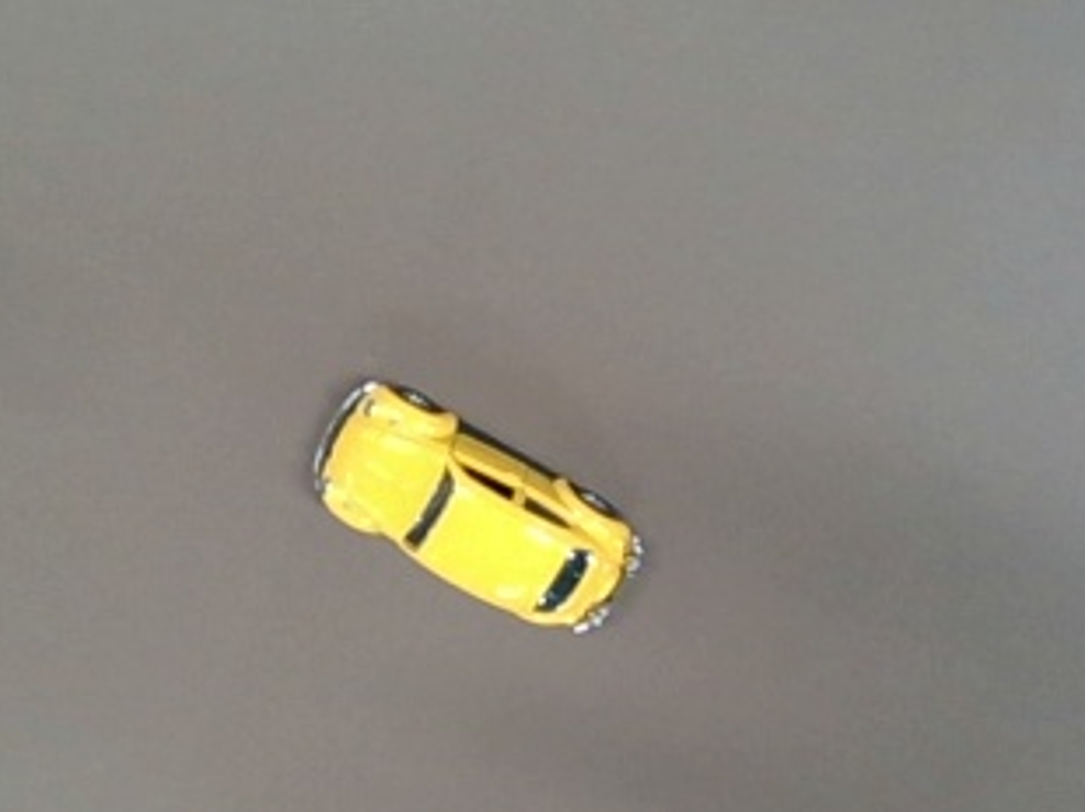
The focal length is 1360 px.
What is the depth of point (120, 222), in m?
0.437
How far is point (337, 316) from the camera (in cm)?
44.3
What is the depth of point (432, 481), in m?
0.433
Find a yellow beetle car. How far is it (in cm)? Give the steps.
Position in the image: (491, 523)
Opposite edges: (331, 427), (615, 592)
Apparent size = √((615 - 331)² + (592 - 427)²) = 328 px
Actual size ≈ 10.9 cm
Distance = focal length · actual size / apparent size = 1360 · 10.9 / 328 = 45.2 cm
